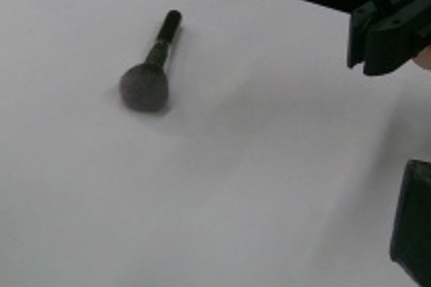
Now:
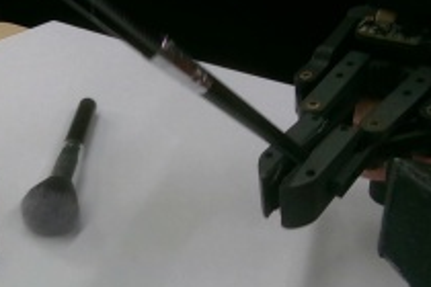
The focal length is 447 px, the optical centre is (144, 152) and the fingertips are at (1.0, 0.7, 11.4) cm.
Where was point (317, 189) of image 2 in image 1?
[400, 39]
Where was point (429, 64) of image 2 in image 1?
out of view
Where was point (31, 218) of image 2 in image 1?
[128, 92]
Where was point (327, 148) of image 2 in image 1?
[414, 7]
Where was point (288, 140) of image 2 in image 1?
out of view
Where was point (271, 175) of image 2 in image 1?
[361, 24]
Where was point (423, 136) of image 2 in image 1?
out of view
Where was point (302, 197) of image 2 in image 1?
[386, 45]
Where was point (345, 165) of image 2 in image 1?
[427, 23]
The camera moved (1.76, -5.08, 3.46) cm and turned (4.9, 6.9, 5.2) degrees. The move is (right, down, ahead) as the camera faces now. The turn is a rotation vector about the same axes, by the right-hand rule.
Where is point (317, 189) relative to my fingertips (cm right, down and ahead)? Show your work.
Same point in image 1: (400, 39)
Lens distortion: small
Corrected for the turn = (400, 39) rotated by (-4.9, -6.9, -5.2) degrees = (320, 65)
Parallax in y = 65 - 189 = -124 px
Pixels from centre = 65 - 152 = -87 px
Depth = (focal length × move down - pixels from centre × move ahead) / parallax = (447 × (-5.08) - (-87) × 3.46) / (-124) = (-2270.76 - (-301.02)) / (-124) = -1969.74 / (-124) = 15.9 cm
Right of the camera = (x - centre x) × depth / focal length = (317 - 144) × 15.9 / 447 = 6.2 cm
Down from the camera = (y - centre y) × depth / focal length = (189 - 152) × 15.9 / 447 = 1.3 cm
Offset = (right, down, depth) - fingertips = (6.2, 1.3, 15.9) - (1.0, 0.7, 11.4) = (5.2, 0.6, 4.5) cm
Would closing now pinch that exact spot? no
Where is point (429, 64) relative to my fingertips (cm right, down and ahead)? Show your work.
Same point in image 1: out of view, so can't triangulate
Depth ≈ 18.8 cm
Right of the camera = (x - centre x) × depth / focal length = (429 - 144) × 18.8 / 447 = 12.0 cm
Down from the camera = (y - centre y) × depth / focal length = (64 - 152) × 18.8 / 447 = -3.7 cm
Offset = (right, down, depth) - fingertips = (12.0, -3.7, 18.8) - (1.0, 0.7, 11.4) = (11.0, -4.4, 7.4) cm
Would closing now pinch that exact spot? no
